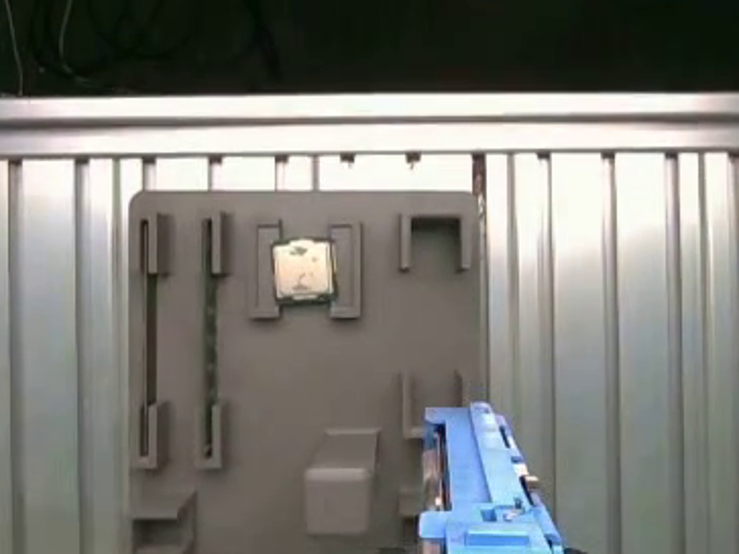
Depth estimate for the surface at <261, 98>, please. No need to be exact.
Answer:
49cm.
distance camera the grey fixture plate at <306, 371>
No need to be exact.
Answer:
48cm.
